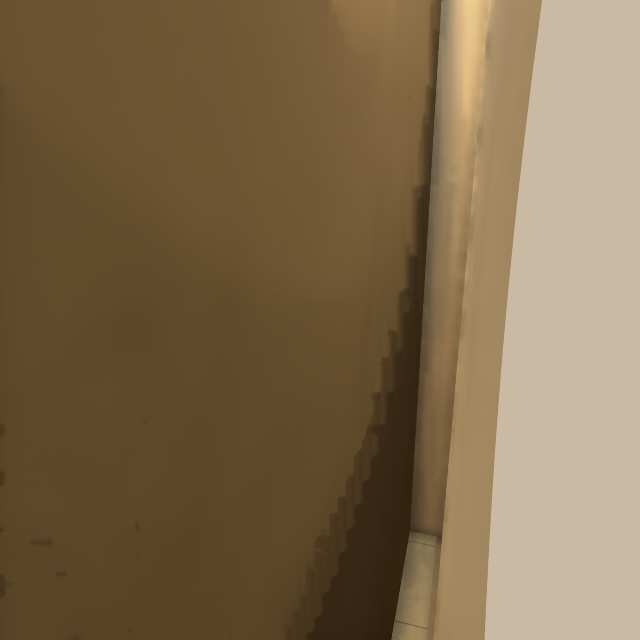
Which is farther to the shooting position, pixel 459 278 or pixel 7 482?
pixel 459 278

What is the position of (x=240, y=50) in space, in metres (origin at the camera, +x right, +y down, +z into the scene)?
(-0.040, -0.137, 0.251)

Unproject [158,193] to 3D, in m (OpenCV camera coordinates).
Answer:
(-0.064, -0.050, 0.195)

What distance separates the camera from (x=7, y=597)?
5.61 inches

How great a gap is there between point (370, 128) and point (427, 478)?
149.5cm

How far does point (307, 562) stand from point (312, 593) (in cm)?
5.4

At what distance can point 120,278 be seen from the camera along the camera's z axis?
0.178 m

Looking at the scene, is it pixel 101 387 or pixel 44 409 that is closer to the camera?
pixel 44 409

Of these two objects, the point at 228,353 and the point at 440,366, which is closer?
the point at 228,353

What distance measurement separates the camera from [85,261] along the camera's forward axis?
0.161m

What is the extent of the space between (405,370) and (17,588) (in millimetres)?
1102

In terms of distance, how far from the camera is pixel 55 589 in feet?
0.526

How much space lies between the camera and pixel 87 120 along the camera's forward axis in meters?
0.156

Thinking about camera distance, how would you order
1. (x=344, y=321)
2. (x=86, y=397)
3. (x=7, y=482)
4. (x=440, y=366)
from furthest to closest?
(x=440, y=366) > (x=344, y=321) > (x=86, y=397) > (x=7, y=482)

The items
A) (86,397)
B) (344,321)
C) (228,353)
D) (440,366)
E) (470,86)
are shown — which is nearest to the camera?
(86,397)

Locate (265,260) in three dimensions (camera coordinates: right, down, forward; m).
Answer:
(-0.034, -0.037, 0.305)

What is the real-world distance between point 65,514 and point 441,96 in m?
1.452

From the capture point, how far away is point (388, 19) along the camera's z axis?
0.621 meters

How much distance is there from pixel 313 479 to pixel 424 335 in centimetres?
121.3

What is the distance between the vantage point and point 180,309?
0.218 metres

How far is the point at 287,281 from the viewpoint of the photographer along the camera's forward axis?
0.346 meters

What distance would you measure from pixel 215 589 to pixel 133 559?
0.095 metres

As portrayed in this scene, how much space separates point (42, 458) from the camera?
0.151m
